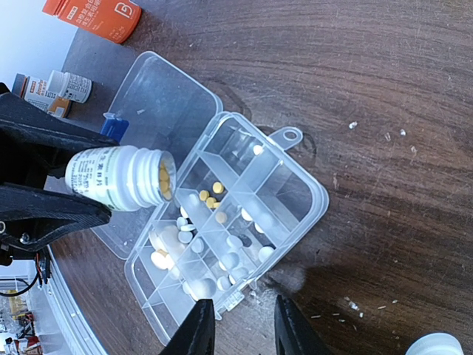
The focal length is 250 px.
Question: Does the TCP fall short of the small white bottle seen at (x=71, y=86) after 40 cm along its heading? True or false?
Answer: False

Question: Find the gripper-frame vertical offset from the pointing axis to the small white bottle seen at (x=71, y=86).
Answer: 8.8 cm up

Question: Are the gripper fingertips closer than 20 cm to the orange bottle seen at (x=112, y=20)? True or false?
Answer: False

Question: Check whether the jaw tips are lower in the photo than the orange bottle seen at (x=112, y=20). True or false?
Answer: True

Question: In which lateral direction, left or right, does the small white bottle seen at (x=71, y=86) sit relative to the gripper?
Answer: left

